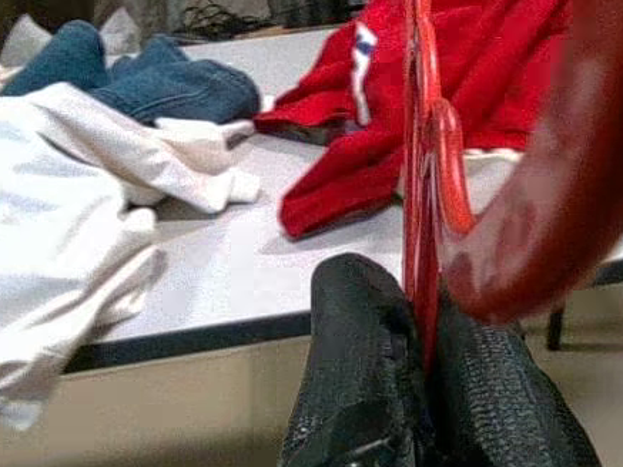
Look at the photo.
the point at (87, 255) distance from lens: 28.4 centimeters.
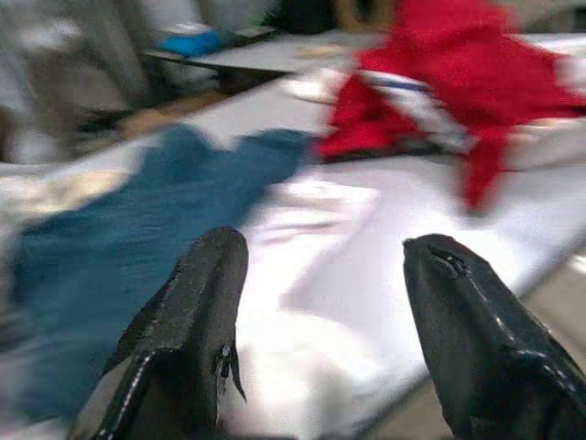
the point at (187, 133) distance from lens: 40.9 centimeters.
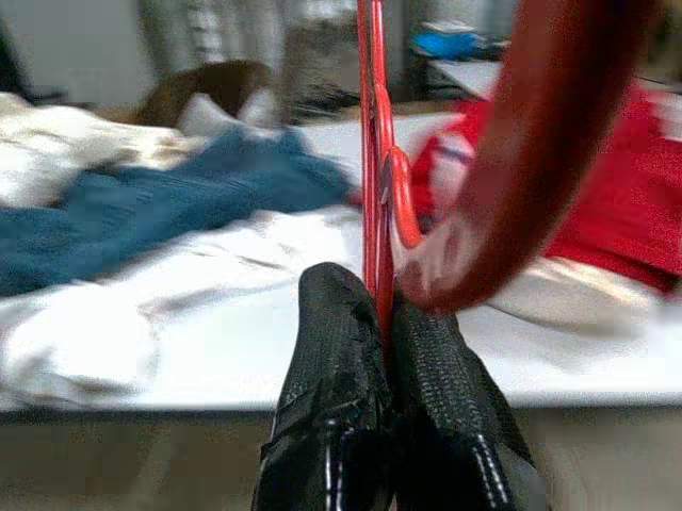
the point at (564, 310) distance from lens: 27.5 centimeters.
